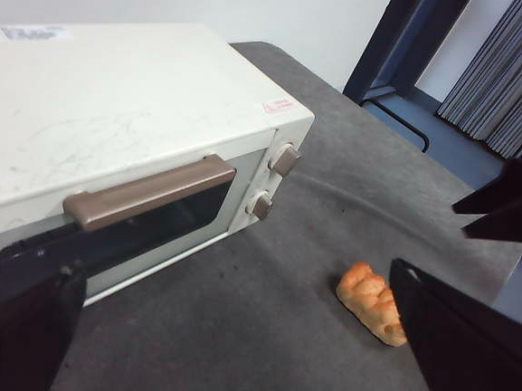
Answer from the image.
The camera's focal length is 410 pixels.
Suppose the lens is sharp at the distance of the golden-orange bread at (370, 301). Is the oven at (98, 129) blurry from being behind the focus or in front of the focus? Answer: In front of the focus.
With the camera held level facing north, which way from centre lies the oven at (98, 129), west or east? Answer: West.
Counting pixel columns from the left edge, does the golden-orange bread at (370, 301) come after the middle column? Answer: Yes.
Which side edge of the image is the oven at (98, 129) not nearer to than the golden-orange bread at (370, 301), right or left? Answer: Right.
